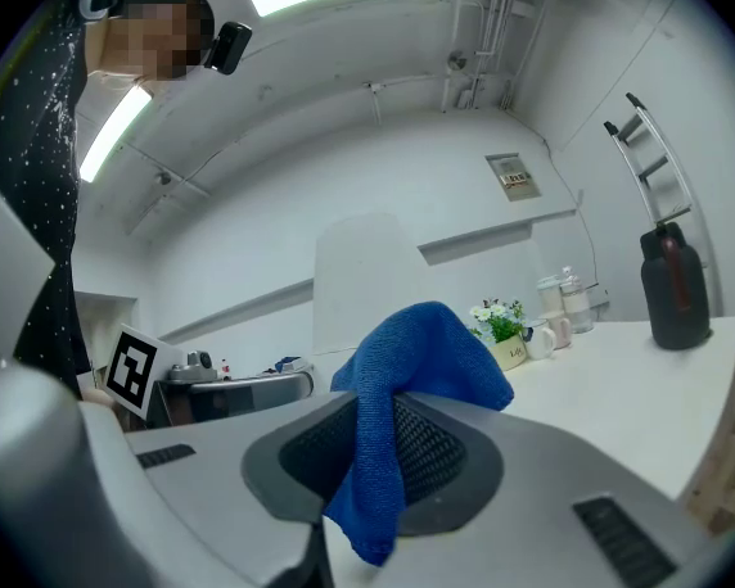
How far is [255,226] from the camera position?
1.887 meters

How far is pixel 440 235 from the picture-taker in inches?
59.98

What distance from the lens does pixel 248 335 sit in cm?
192.0

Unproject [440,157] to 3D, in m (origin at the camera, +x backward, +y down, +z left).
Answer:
(-1.589, -1.338, -0.693)

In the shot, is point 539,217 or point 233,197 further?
point 233,197

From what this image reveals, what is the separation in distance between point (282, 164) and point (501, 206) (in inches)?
92.73

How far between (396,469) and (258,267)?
210.4 cm

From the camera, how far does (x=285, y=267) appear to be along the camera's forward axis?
1759 millimetres

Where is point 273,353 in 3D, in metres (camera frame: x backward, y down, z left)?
(-1.851, 0.615, 0.983)

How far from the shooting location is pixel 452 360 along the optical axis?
0.100m

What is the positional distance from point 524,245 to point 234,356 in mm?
3274

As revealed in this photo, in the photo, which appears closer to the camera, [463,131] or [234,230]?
[463,131]

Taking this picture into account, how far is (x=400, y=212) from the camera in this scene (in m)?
1.605

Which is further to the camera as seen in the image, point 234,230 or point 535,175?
point 234,230

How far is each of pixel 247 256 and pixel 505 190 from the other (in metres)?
2.659

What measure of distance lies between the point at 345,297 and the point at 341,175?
1954mm

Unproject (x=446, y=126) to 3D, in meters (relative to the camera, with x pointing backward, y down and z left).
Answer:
(-1.609, -1.813, -0.829)

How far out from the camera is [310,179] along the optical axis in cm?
181.6

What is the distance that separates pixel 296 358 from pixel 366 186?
174.3 cm

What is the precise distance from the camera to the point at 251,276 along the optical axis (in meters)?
1.831

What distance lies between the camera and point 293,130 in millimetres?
1720
